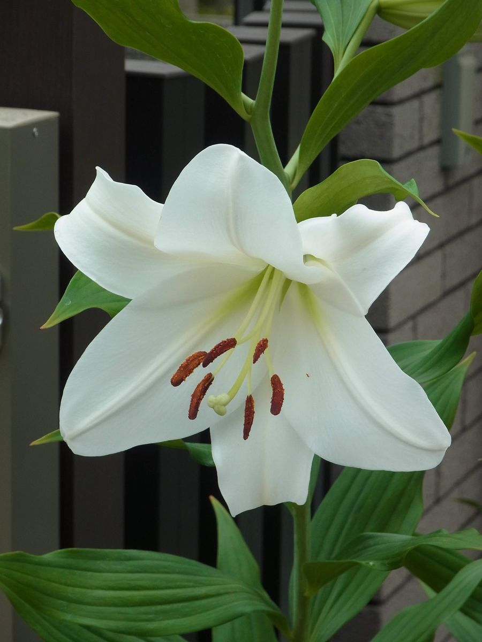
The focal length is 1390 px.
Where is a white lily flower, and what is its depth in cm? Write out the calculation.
Pixel: (238, 318)
Endpoints: (58, 222), (444, 450)
Apparent size = √((444 − 58)² + (450 − 222)²) = 448 px
Actual size ≈ 19.6 cm
Distance = focal length × actual size / apparent size = 1390 × 19.6 / 448 = 60.8 cm
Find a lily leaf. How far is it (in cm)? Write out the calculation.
Pixel: (352, 189)
Endpoints: (295, 201), (412, 179)
Apparent size = √((412 − 295)² + (201 − 179)²) = 119 px
Actual size ≈ 5.1 cm
Distance = focal length × actual size / apparent size = 1390 × 5.1 / 119 = 59.6 cm
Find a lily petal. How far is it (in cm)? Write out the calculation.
Pixel: (149, 362)
Endpoints: (74, 450), (241, 269)
Apparent size = √((241 − 74)² + (450 − 269)²) = 246 px
Actual size ≈ 11.1 cm
Distance = focal length × actual size / apparent size = 1390 × 11.1 / 246 = 62.7 cm
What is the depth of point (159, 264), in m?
0.61
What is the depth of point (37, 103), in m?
0.91
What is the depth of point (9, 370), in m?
0.89
